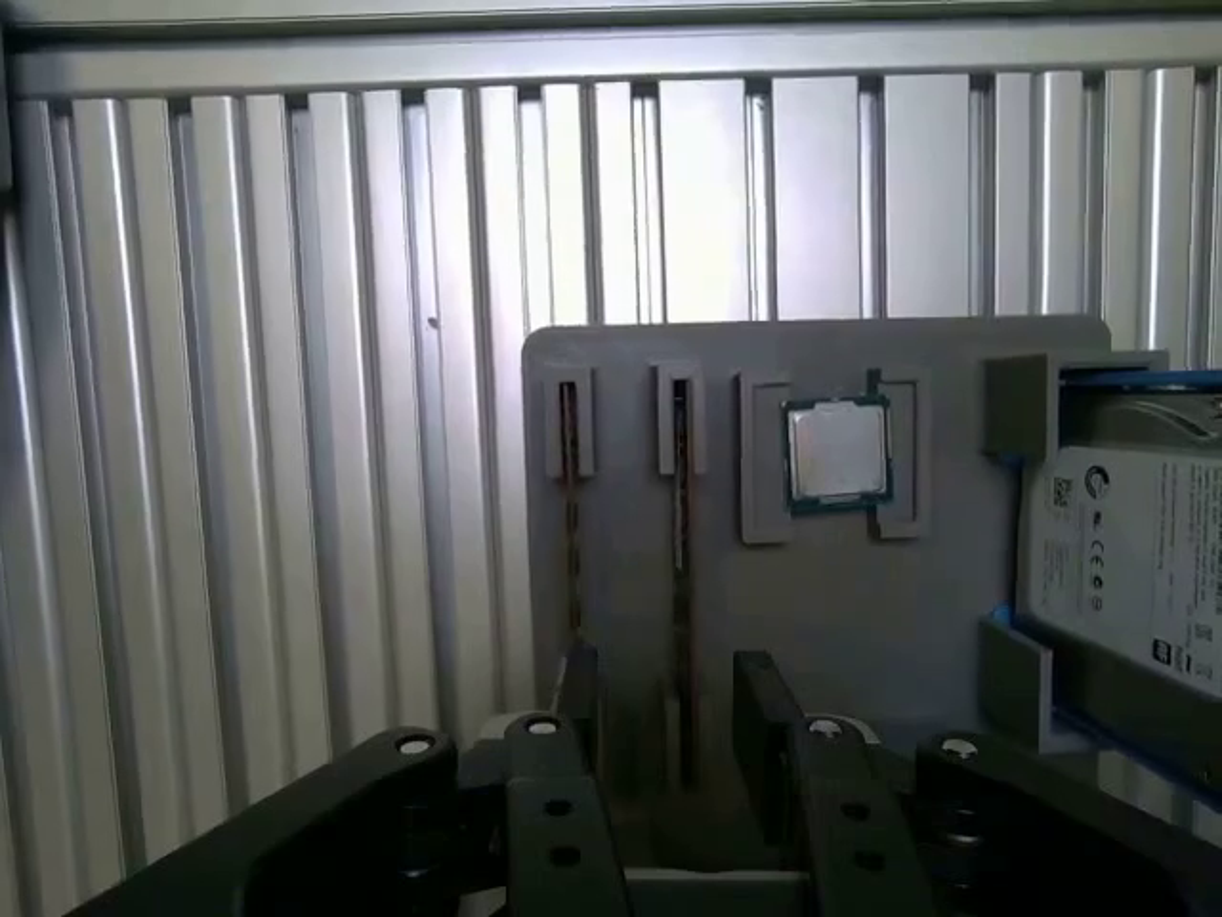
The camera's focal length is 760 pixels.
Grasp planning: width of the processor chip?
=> 3.4 centimetres.
